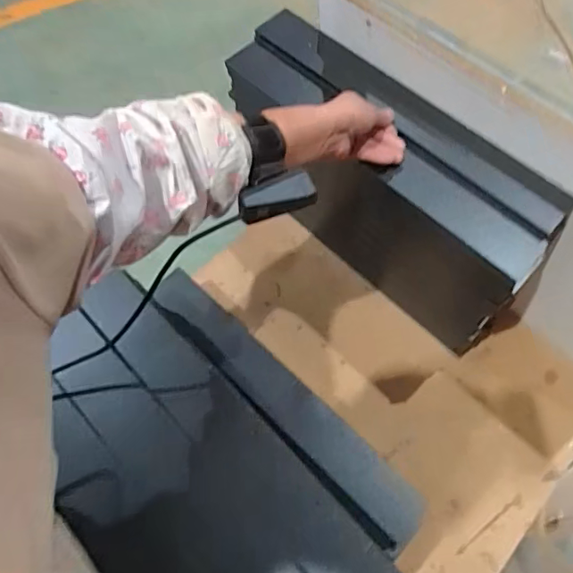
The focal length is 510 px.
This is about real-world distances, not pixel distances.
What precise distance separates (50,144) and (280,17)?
17.57 inches

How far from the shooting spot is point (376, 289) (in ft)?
2.727

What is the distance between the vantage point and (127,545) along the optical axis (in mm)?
519

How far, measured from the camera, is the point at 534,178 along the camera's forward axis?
541mm

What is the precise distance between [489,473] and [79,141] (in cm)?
65.8

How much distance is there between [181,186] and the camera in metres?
0.410

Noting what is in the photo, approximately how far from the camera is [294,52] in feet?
2.124

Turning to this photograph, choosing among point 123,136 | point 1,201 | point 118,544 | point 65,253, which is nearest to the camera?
point 1,201

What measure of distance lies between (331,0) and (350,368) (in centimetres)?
51.6

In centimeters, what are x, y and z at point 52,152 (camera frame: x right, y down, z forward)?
(-15.0, -8.8, 34.2)

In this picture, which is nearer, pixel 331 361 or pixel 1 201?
pixel 1 201

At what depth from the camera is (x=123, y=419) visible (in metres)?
0.566

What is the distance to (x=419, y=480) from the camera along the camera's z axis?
0.723 meters

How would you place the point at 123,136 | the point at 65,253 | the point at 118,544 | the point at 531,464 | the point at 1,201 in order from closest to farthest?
the point at 1,201 → the point at 65,253 → the point at 123,136 → the point at 118,544 → the point at 531,464

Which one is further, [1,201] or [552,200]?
[552,200]

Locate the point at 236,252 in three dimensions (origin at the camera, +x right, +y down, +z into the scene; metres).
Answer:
(-0.080, -0.060, 0.867)

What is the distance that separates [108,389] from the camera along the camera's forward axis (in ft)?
1.881

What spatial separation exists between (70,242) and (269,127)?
0.210 meters

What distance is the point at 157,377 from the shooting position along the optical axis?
581mm

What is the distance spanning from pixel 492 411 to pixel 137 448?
49.0 cm

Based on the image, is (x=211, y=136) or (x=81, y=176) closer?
(x=81, y=176)

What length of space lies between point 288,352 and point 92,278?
45.3 cm

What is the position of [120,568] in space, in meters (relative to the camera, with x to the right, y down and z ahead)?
(-0.147, 0.252, 0.516)
